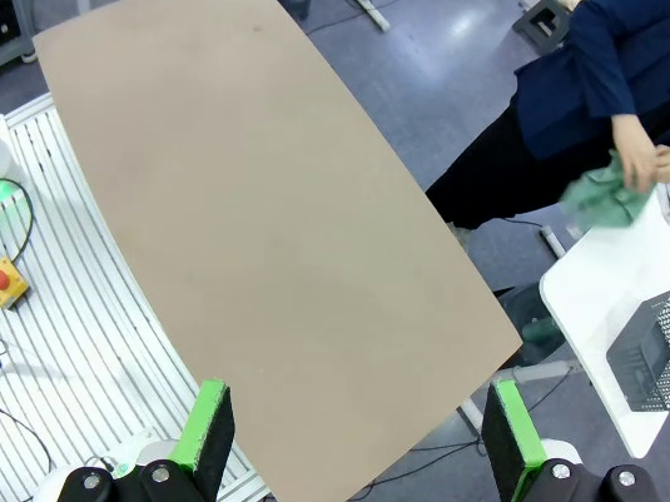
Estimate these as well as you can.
Can you tell how far the spot at (x=269, y=461) is from the camera in inches? Number only. 27.3
Can you tell how far the spot at (x=653, y=433) is from the camera in inches? Number only. 37.8
Can you tell how far the spot at (x=532, y=362) is from the camera in inches? Number only. 57.5
Can you tell how far the spot at (x=61, y=104) is from the camera in inches? Number only. 31.1
Can you tell how far the spot at (x=619, y=383) is from the camera in inches? Number only. 38.2
